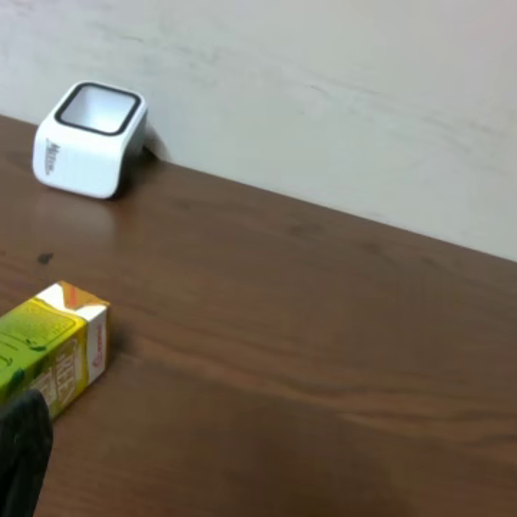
Prompt: How far is the green packet from the closed-fingertip point along each camera axis (x right, y down, z forward)? Report x, y, z in centimeters, measured from the fingertips.
Response: (-11.8, 1.3, 13.7)

